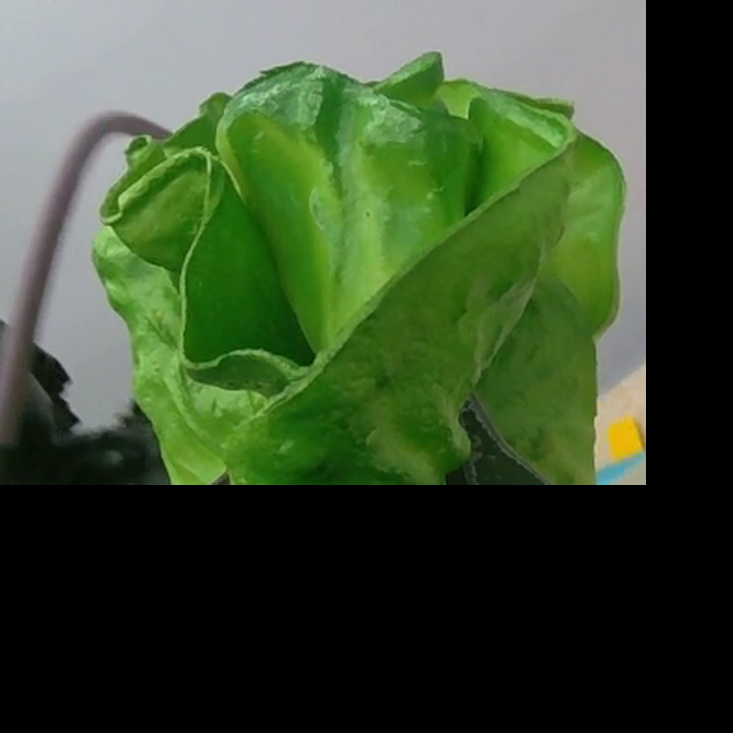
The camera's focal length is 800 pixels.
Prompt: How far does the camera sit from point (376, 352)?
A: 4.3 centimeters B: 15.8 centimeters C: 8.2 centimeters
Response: C

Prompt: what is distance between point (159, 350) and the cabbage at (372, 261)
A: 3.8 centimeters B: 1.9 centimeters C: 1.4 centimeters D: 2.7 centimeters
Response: A

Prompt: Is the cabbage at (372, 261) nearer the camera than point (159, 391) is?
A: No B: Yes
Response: B

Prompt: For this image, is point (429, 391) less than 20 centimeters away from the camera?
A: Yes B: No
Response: A

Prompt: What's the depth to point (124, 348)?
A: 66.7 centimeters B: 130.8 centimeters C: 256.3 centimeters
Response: A

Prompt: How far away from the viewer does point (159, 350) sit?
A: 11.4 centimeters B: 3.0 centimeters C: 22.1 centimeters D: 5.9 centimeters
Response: A

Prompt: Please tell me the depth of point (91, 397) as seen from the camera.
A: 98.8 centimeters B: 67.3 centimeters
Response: B

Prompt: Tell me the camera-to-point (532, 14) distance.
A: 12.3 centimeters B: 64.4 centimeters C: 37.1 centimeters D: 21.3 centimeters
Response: B

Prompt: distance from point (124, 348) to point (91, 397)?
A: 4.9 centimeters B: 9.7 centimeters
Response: A

